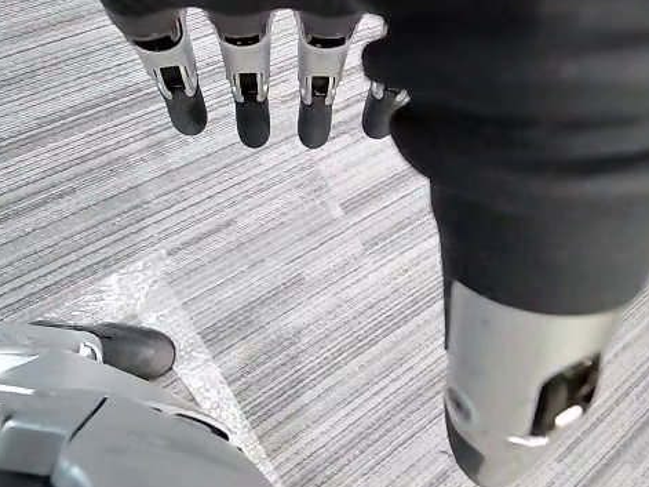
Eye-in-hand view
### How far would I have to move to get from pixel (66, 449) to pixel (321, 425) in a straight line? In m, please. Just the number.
0.487

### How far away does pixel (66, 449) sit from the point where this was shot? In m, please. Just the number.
0.141

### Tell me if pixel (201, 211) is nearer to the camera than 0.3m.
No.

